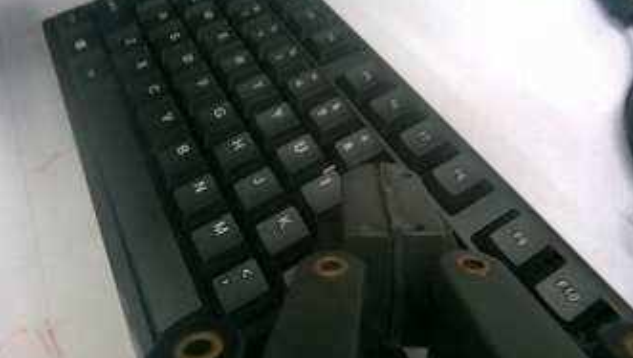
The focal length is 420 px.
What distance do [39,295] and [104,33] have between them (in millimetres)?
122

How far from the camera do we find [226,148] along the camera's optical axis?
0.155 metres

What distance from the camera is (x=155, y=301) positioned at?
12.9cm

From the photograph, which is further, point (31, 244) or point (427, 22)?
point (427, 22)

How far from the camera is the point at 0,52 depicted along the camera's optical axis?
22.9 centimetres

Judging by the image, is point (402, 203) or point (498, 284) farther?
point (402, 203)

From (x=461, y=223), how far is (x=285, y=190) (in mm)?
60

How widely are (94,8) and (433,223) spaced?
212mm

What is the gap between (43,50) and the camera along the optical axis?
22.8 cm

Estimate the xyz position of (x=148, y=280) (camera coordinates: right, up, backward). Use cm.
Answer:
(-5.2, -3.2, -13.3)

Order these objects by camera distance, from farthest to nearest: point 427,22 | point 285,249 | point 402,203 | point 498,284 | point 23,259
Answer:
point 427,22 > point 23,259 > point 285,249 > point 402,203 > point 498,284

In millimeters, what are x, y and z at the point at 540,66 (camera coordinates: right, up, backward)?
(108, 55, -194)

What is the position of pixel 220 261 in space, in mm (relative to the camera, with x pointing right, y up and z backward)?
(-30, -26, -132)

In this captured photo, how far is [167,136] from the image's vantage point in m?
0.162

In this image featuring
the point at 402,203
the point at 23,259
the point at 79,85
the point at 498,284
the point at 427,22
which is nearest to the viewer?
the point at 498,284

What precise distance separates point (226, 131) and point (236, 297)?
65 millimetres

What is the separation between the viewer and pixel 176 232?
143mm

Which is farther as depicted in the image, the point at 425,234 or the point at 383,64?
the point at 383,64

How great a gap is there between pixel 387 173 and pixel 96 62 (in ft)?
0.506

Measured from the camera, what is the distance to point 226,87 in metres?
0.177

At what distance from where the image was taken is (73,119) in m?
0.180

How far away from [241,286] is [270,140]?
5.5 centimetres

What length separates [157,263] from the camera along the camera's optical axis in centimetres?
13.5
